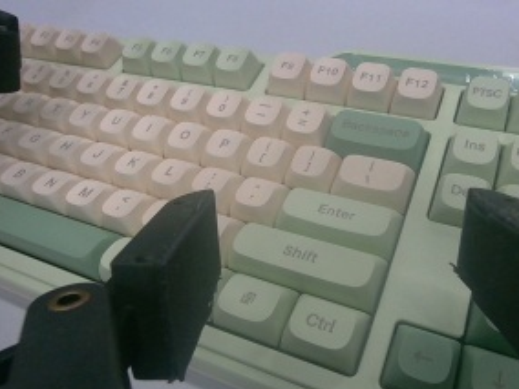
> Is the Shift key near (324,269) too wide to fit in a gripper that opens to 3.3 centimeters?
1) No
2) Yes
1
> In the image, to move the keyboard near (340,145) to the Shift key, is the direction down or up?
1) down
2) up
1
